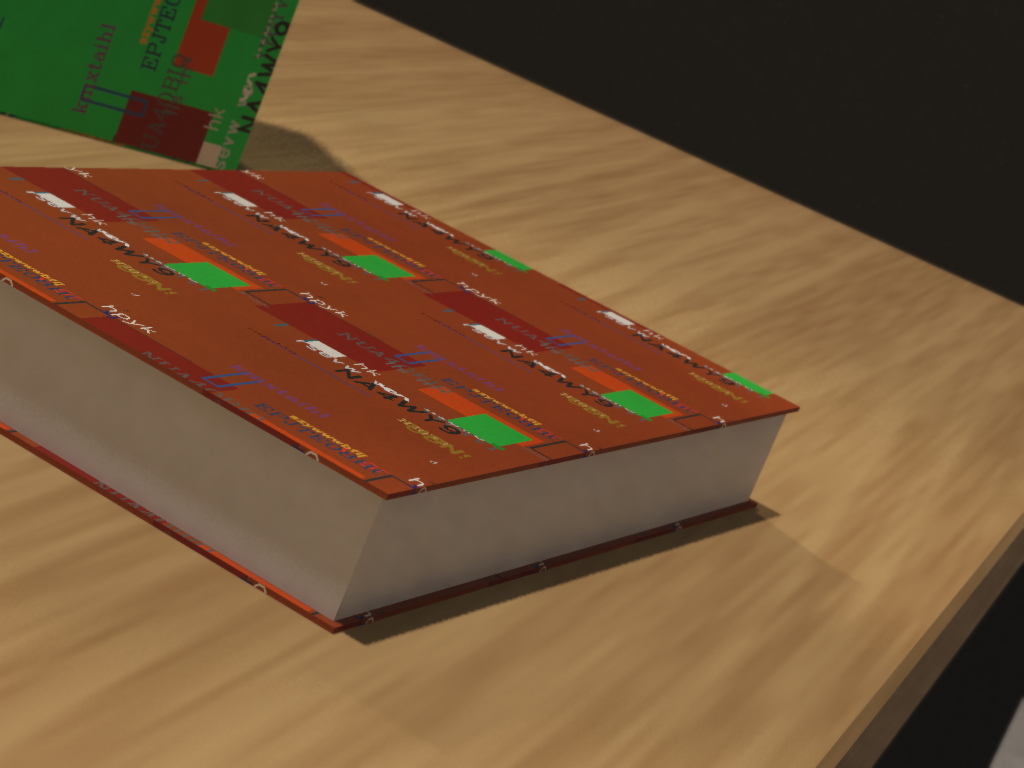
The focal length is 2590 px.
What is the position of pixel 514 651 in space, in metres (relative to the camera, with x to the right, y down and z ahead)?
(0.000, 0.042, 0.407)

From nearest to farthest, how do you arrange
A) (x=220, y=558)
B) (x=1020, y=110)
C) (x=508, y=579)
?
(x=220, y=558), (x=508, y=579), (x=1020, y=110)

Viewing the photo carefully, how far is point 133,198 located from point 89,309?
8.0 cm

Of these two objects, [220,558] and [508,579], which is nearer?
[220,558]

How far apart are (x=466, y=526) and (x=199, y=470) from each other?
4.5 cm

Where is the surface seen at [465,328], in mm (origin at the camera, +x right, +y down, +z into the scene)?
(-9, -10, 488)

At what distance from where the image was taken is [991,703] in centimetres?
95.1

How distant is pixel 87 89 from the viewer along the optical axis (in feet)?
2.013

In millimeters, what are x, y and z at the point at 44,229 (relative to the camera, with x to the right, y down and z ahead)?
(-79, -26, 440)

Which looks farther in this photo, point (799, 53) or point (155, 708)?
point (799, 53)

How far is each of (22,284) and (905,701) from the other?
201 millimetres

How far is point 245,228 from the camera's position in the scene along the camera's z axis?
1.623 feet

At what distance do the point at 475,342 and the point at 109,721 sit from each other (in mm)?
167

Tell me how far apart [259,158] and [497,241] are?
6.7 centimetres

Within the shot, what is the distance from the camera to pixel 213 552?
39.4 centimetres

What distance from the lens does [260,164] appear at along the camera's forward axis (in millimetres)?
664

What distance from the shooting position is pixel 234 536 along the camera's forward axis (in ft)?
1.289

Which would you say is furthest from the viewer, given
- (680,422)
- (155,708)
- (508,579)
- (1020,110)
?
(1020,110)

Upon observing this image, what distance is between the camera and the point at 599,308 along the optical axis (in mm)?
548

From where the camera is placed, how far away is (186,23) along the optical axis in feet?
2.026

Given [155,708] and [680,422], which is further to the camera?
[680,422]

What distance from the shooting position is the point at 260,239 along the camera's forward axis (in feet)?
1.611
